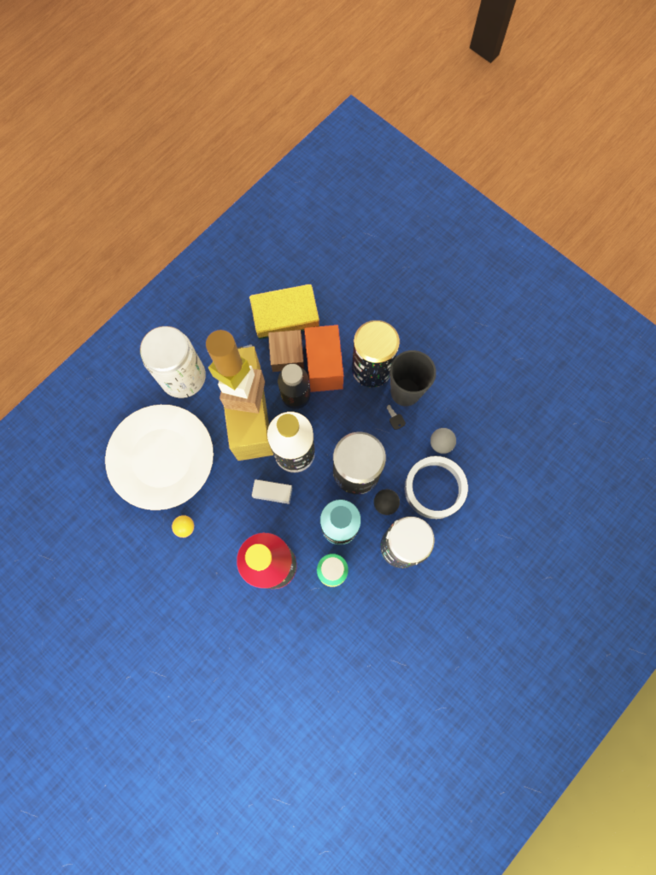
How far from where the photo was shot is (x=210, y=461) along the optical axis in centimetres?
98.8

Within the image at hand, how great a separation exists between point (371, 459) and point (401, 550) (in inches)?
5.32

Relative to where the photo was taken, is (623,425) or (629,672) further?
(623,425)

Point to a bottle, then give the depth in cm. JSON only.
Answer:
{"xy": [340, 521], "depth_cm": 86.3}

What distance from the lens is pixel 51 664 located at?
3.058ft

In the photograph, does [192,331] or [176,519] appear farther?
[192,331]

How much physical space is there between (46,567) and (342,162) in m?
0.84

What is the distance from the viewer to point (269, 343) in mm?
1017

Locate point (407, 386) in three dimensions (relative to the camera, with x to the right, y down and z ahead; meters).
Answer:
(0.130, -0.082, 1.029)

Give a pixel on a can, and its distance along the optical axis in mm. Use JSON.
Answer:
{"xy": [374, 353], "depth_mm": 918}

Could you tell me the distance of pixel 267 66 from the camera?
199.6 cm

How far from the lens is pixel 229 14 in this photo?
6.709 feet

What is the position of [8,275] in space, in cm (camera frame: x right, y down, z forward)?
(-91.9, -46.5, 182.4)

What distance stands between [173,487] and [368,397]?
0.34 meters

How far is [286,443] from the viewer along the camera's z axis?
2.844ft

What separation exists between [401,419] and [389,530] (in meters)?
0.22

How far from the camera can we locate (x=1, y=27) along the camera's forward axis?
6.683ft

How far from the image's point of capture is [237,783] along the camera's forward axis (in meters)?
0.89
